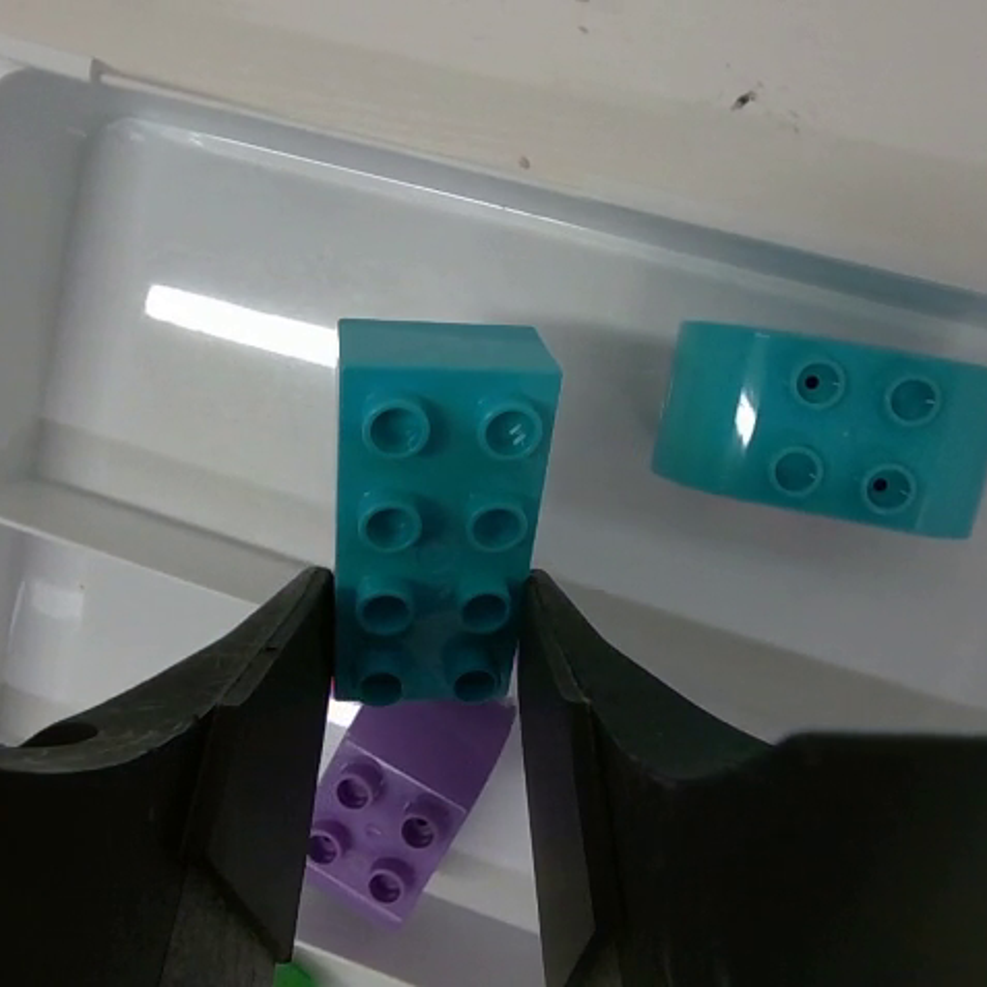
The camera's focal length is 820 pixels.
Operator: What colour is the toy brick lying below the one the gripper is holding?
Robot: Purple
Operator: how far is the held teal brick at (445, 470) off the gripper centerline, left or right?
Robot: right by 4 millimeters
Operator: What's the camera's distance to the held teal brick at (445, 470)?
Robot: ~127 millimeters
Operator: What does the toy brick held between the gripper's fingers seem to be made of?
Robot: Plastic
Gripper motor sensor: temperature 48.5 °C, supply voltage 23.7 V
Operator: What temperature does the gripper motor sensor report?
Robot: 48.5 °C
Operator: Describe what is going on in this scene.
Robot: A gripper with two dark fingers is holding a studded toy brick above a pale tray divided into sections. Another toy block lies in the tray to the right, and one more lies below the held brick. A pale, slightly marked surface is visible beyond the tray's edge.
